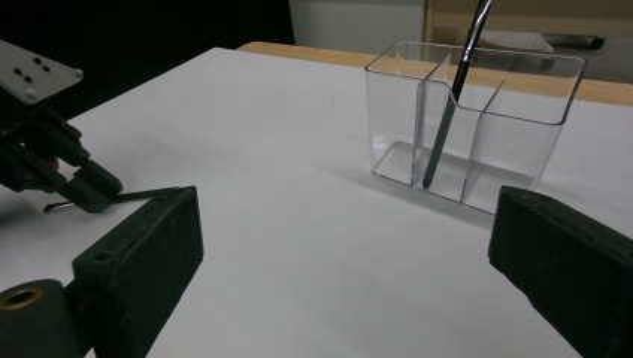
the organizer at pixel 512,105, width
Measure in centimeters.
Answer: 12.5 centimeters
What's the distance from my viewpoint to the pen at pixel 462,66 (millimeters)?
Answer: 235 millimeters
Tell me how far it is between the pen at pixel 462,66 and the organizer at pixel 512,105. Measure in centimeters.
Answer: 5.0 centimeters
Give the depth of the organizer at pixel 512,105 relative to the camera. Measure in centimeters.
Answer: 24.2 centimeters
